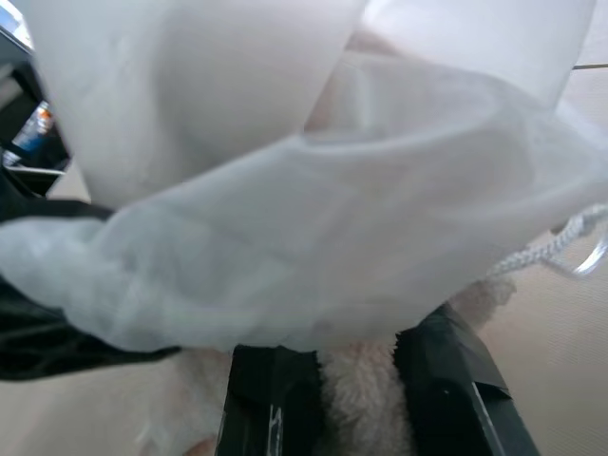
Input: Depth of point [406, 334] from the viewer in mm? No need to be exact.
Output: Roughly 62mm
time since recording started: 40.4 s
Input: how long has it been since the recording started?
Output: it's been 40.4 seconds since the recording started.
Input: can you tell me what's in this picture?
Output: a blurry close-up of a translucent white bag with a cord, with black gripper jaws and something fluffy and pale below it.
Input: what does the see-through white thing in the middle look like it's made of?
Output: thin plastic or sheer fabric
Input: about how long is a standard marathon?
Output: about 42.2 km
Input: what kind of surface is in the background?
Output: a plain, light beige surface
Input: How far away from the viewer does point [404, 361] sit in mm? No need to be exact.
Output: Roughly 60mm
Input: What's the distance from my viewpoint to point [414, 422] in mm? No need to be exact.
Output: Roughly 56mm
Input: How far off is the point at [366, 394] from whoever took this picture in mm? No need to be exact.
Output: Roughly 57mm
